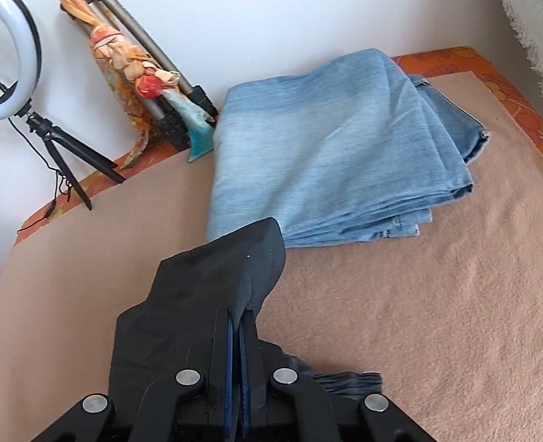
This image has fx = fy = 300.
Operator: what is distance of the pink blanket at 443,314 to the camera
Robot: 7.7 inches
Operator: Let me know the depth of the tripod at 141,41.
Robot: 12.7 inches
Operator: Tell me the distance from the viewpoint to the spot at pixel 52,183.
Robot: 22.7 inches
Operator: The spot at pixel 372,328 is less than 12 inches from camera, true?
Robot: yes
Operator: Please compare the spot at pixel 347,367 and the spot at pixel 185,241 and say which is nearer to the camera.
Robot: the spot at pixel 347,367
